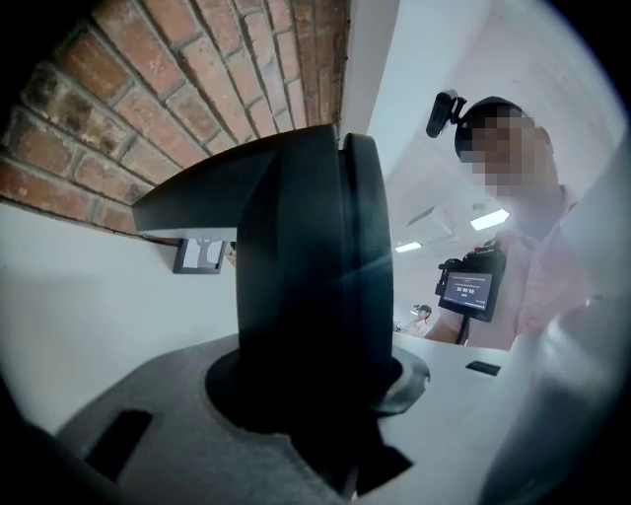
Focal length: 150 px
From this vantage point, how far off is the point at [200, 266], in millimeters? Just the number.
325
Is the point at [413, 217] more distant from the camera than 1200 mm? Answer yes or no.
Yes.
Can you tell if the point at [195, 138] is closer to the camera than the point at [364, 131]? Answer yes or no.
Yes.
